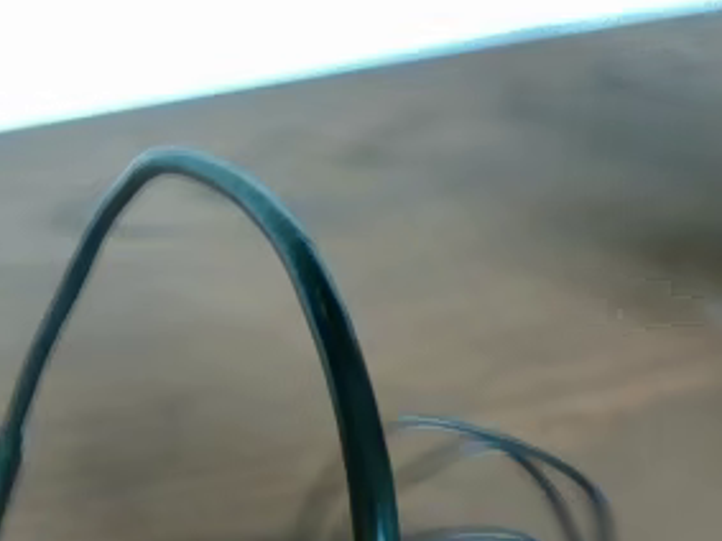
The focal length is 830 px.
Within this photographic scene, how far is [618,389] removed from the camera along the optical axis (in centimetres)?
46.4

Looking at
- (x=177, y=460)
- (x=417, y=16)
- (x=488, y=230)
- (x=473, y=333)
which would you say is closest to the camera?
(x=177, y=460)

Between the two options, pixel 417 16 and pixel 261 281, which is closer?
pixel 261 281

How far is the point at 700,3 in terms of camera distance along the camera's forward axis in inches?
30.07

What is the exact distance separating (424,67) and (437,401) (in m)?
0.310

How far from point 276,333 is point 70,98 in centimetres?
24.1

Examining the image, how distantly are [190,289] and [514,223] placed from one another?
21.4 cm

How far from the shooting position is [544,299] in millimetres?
505

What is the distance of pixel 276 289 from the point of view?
0.493 m

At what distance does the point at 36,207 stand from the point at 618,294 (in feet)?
1.200

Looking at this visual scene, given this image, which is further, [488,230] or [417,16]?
[417,16]

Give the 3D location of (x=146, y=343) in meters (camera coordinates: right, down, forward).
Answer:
(-0.118, 0.041, 0.459)

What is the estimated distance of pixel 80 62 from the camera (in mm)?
565

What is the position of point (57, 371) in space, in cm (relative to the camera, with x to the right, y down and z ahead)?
(-16.1, 5.4, 44.3)

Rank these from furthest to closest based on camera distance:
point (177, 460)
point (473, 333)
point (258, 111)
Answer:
1. point (258, 111)
2. point (473, 333)
3. point (177, 460)

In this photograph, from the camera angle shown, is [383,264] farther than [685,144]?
No

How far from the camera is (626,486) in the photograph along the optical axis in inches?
16.64

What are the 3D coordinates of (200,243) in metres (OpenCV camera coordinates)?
(-0.098, -0.016, 0.513)

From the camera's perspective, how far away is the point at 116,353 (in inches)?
17.87

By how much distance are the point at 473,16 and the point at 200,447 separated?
0.422 m

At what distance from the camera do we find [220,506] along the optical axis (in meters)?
0.398

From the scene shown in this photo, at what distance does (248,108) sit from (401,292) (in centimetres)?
19.8

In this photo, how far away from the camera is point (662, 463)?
17.08 inches
